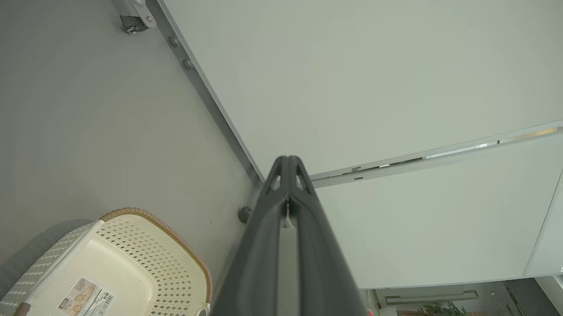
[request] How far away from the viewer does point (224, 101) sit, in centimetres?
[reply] Roughly 78.8 centimetres from the viewpoint.
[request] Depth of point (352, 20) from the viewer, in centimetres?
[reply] It's roughly 59.0 centimetres from the lens.
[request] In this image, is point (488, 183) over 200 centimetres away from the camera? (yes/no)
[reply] no
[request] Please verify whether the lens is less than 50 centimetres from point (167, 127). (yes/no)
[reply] no
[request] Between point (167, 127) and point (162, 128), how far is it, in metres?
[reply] Estimated: 0.017 metres.
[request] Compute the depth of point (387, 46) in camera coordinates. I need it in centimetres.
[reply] The depth is 61.2 centimetres.
